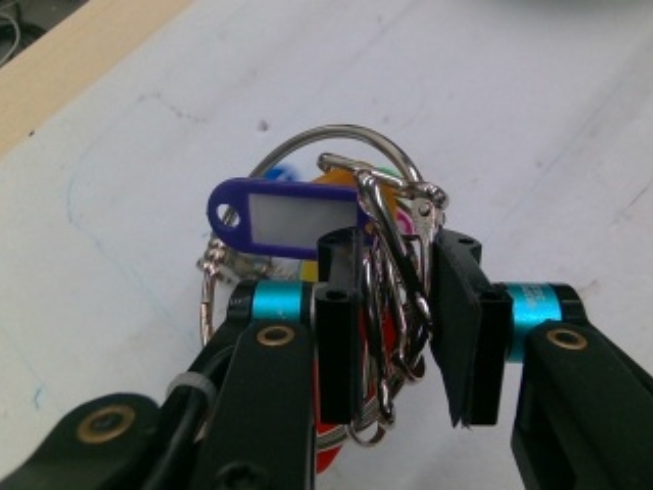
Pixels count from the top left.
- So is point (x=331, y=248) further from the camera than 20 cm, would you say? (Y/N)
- N
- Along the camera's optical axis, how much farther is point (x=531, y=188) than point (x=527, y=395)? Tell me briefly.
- About 11.5 cm.
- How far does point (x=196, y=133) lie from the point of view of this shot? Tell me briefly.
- Roughly 22.2 cm from the viewpoint.
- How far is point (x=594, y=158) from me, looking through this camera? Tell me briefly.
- It's about 18.4 cm away.
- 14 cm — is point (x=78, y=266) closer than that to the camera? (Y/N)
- N
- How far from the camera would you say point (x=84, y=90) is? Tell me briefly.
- 24.4 cm or so.
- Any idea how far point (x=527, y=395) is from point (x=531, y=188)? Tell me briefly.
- Around 13.6 cm, point to point.
